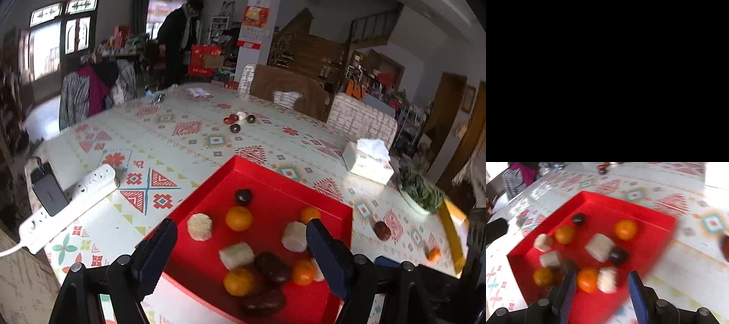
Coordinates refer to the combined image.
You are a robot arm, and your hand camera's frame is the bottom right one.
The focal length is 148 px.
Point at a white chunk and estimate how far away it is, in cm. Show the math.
Location: (608, 280)
Opposite edges: (605, 293), (608, 267)
Span in pixels = √((608 − 605)² + (293 − 267)²) = 26 px
Real span ≈ 3.3 cm
Distance = focal length × real span ÷ span in pixels = 148 × 3.3 ÷ 26 = 18.8 cm
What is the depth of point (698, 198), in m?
0.26
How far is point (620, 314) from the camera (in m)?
0.17
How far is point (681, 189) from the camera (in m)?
0.29
